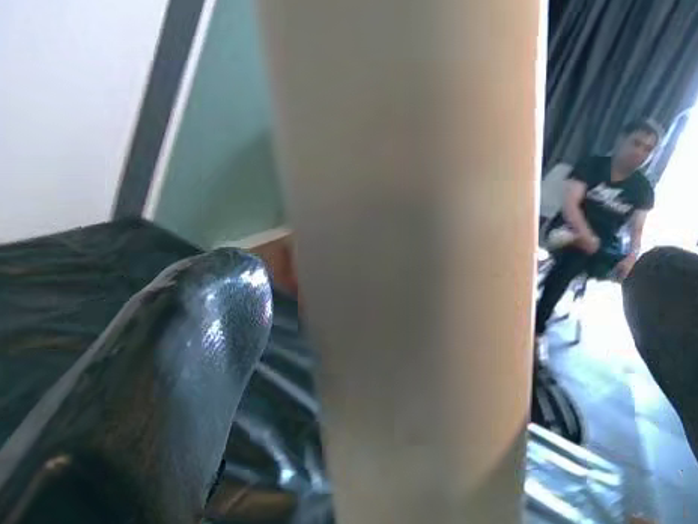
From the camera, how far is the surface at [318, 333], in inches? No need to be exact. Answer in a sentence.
The camera sees the surface at [318, 333] at a depth of 3 in.
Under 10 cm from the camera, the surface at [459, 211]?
Yep
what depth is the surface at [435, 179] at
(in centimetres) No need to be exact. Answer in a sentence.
From where the picture was taken, the surface at [435, 179] is about 7 cm away.
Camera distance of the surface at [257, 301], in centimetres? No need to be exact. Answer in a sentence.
From the lens, the surface at [257, 301] is about 10 cm away.
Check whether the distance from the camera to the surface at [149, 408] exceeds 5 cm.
Yep
